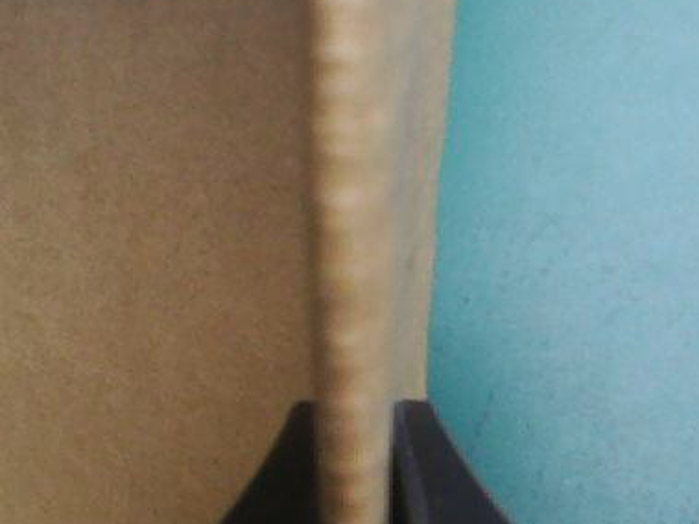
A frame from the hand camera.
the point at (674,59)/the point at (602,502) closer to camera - The point at (602,502).
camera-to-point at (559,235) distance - 365 mm.
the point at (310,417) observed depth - 113 mm.
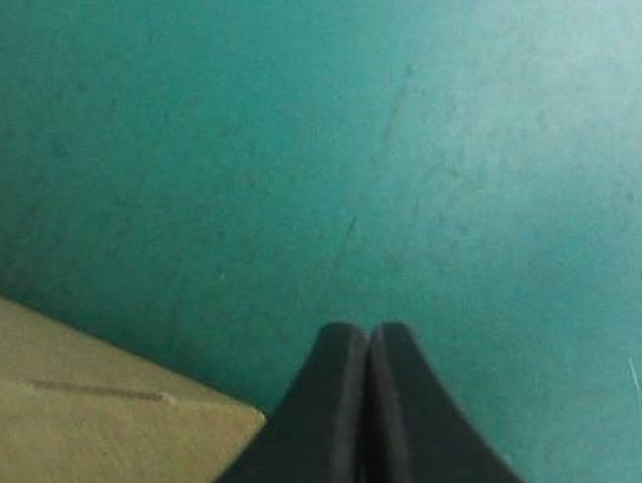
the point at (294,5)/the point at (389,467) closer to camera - The point at (389,467).
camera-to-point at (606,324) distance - 248 mm.
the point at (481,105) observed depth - 256 mm.
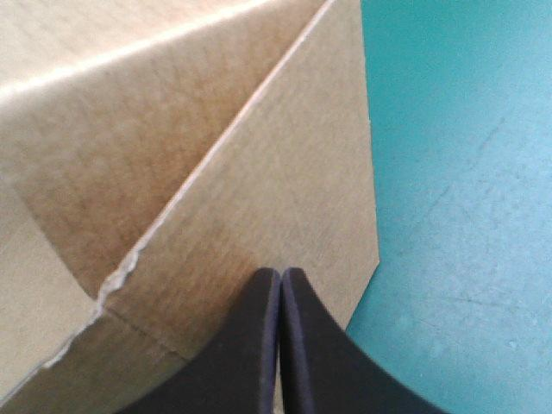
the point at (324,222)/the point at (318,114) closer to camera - The point at (318,114).
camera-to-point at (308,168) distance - 129 mm.
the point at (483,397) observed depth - 216 mm.
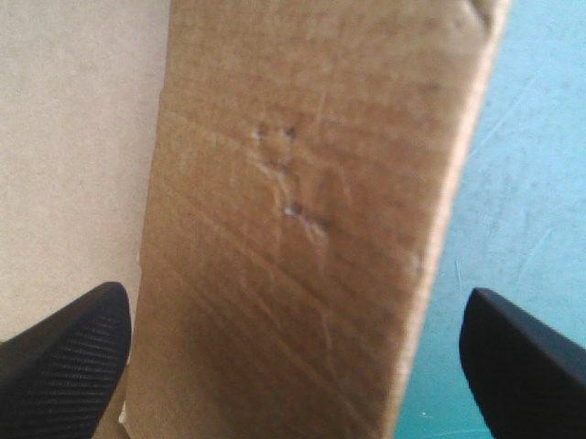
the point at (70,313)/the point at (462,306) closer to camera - The point at (70,313).
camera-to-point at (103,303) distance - 105 mm.
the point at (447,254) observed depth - 175 mm.
